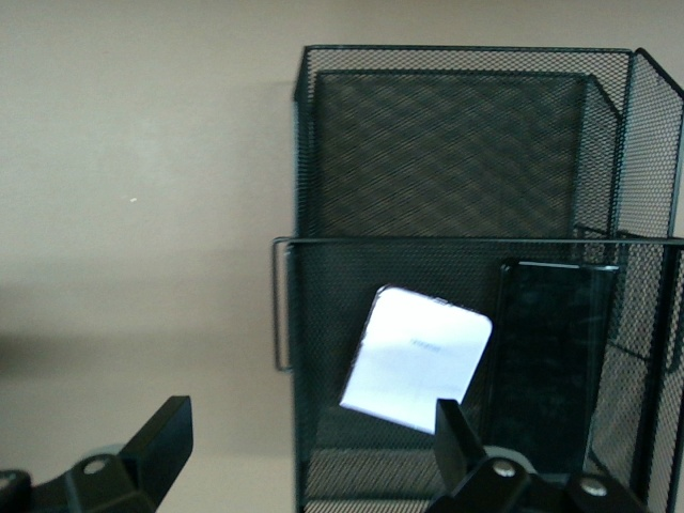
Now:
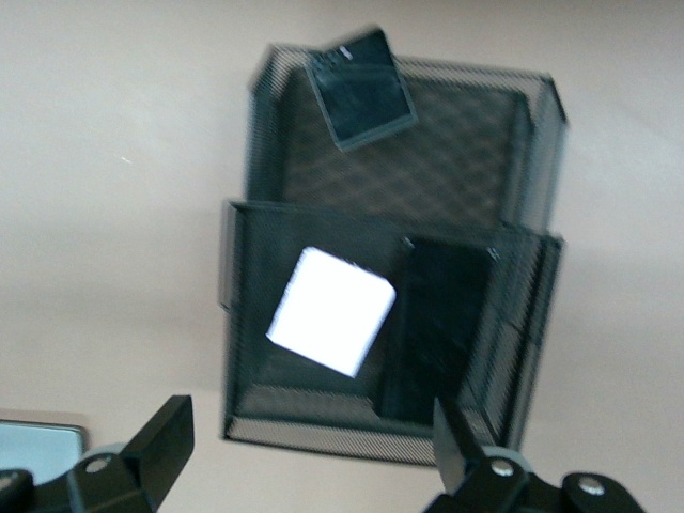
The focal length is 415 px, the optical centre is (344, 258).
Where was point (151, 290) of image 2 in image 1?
[177, 347]
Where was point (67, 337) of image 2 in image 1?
[84, 411]
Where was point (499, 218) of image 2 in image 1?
[573, 223]
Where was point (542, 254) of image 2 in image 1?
[672, 263]
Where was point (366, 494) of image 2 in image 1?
out of view
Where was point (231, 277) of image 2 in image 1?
[288, 333]
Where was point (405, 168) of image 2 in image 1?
[461, 175]
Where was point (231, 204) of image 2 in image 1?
[285, 242]
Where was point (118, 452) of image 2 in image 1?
on the gripper
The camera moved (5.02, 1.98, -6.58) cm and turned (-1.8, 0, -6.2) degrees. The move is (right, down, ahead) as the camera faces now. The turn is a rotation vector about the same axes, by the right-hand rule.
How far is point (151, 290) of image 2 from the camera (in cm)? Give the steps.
In image 1: (177, 347)
Lens distortion: small
Without the rotation = (177, 347) rotated by (1.8, 0, 6.2) degrees = (170, 315)
Shift in y = 315 - 290 = 25 px
Pixels from centre = 315 - 258 = 57 px
Depth = (focal length · move down - pixels from centre · move ahead) / shift = (415 · 1.98 - 57 · (-6.58)) / 25 = (821.7 - (-375.06)) / 25 = 1196.76 / 25 = 47.9 cm
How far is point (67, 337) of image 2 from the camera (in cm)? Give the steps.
In image 1: (84, 411)
Lens distortion: small
Without the rotation = (84, 411) rotated by (1.8, 0, 6.2) degrees = (72, 368)
Shift in y = 368 - 337 = 31 px
Pixels from centre = 368 - 258 = 110 px
Depth = (focal length · move down - pixels from centre · move ahead) / shift = (415 · 1.98 - 110 · (-6.58)) / 31 = (821.7 - (-723.8)) / 31 = 1545.5 / 31 = 49.9 cm
